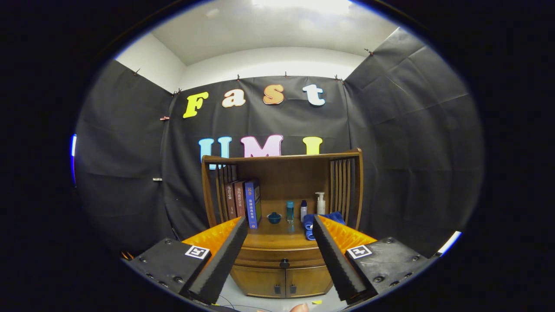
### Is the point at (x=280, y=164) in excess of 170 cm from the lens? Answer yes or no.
No

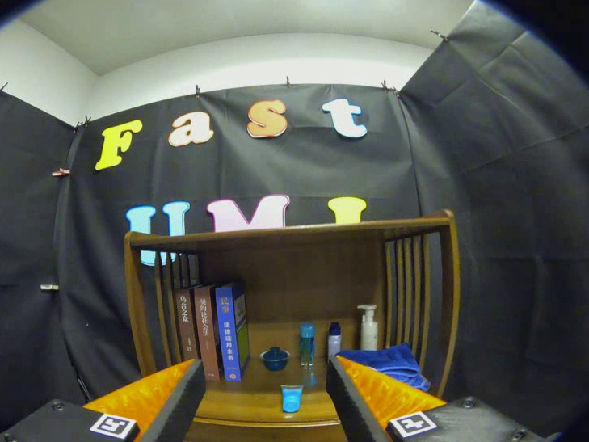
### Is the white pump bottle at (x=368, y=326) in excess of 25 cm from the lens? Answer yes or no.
Yes

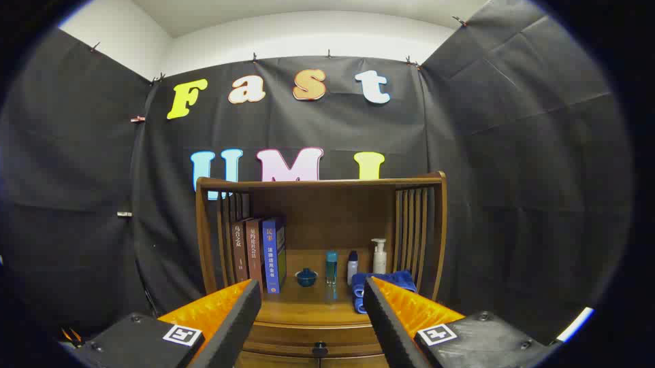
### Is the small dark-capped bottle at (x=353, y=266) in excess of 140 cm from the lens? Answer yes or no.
No

